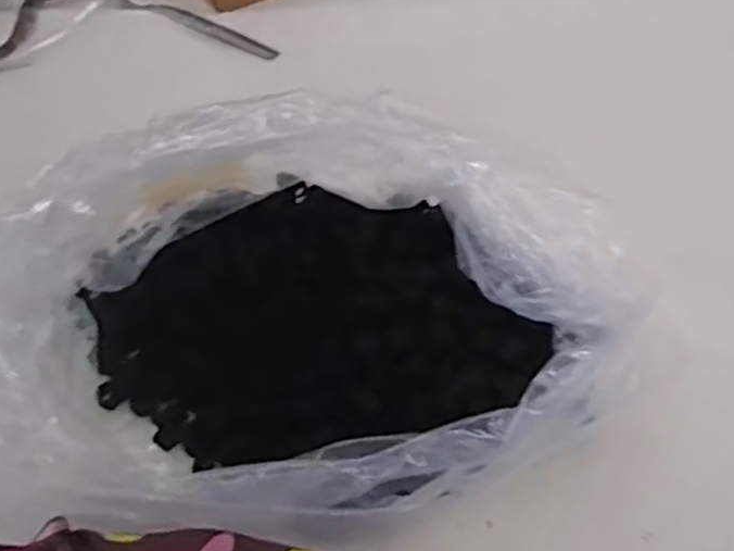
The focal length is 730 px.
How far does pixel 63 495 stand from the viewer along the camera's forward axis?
0.396 meters

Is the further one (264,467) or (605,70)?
(605,70)

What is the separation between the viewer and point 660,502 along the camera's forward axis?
1.222 ft

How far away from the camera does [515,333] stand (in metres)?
0.424

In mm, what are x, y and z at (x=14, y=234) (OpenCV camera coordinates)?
(-178, -22, 422)

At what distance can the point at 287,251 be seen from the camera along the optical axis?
48.2cm

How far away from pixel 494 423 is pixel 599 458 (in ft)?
0.357

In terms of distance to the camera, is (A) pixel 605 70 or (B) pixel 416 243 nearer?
(B) pixel 416 243

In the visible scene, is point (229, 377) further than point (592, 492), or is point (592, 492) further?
point (229, 377)

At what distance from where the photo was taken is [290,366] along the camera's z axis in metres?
0.429

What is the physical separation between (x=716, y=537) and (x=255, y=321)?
0.925 feet

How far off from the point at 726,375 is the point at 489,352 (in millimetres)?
136

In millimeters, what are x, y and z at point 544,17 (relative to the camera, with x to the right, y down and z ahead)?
(175, -253, 694)

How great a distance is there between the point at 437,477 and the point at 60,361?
0.225m

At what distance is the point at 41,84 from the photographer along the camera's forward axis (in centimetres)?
74.1

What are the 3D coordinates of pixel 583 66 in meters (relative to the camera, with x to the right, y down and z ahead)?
(0.206, -0.198, 0.666)

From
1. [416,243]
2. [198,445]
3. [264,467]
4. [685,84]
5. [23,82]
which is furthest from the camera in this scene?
[23,82]

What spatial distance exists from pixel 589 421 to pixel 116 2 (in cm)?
64.4

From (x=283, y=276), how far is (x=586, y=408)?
0.675ft

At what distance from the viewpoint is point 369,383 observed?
0.411 meters

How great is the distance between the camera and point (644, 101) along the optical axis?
65.6 centimetres

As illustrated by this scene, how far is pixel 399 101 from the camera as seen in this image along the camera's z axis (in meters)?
0.424

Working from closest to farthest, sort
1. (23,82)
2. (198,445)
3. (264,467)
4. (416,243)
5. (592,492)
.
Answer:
1. (264,467)
2. (592,492)
3. (198,445)
4. (416,243)
5. (23,82)
